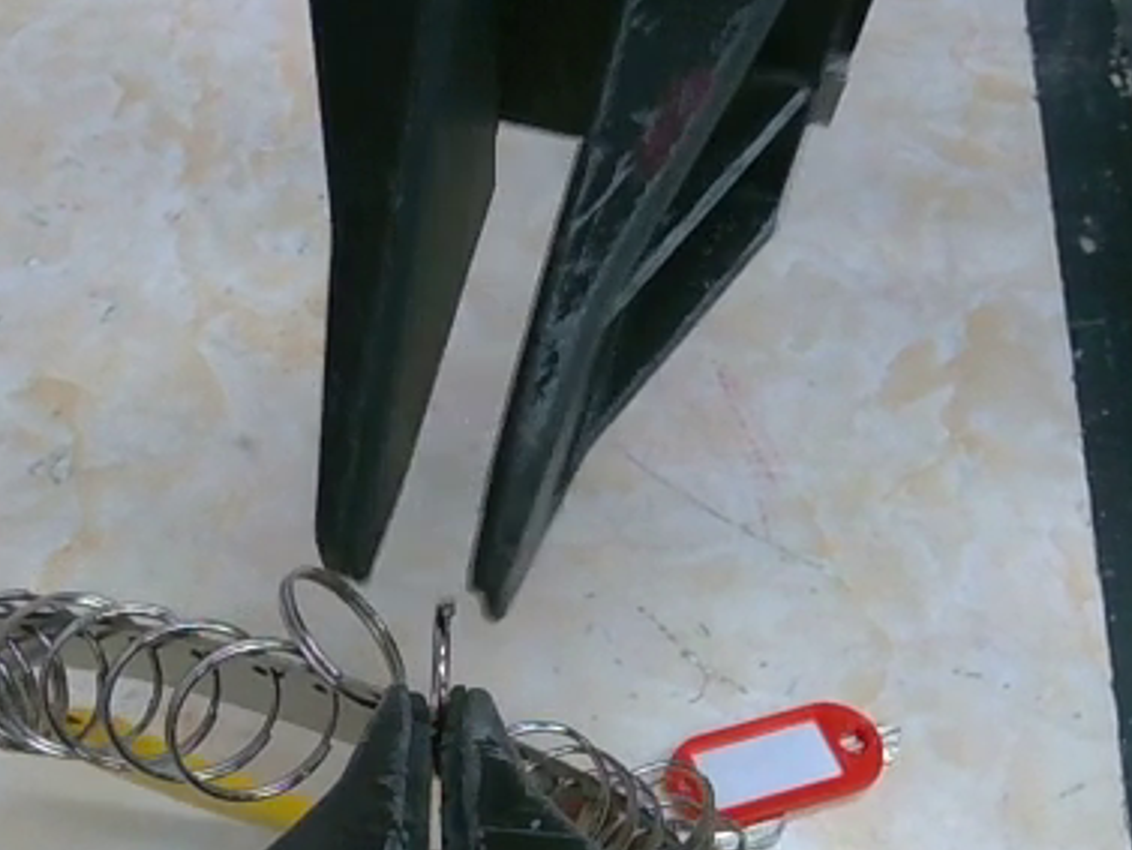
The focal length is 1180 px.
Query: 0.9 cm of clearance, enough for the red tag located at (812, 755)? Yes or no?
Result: no
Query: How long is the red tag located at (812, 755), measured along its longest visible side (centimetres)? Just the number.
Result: 4.1
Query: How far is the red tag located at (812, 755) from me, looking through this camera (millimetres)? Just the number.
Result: 258
